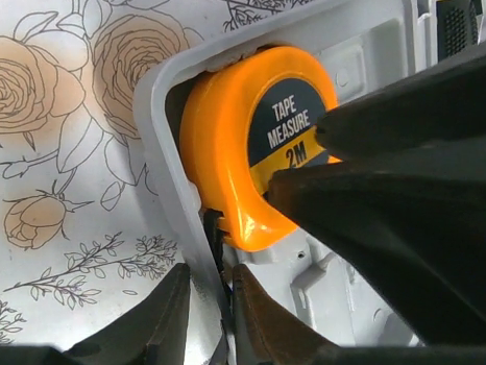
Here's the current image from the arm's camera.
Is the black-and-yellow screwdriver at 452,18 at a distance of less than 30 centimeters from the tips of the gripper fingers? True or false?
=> true
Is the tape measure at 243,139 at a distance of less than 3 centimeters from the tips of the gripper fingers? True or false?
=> false
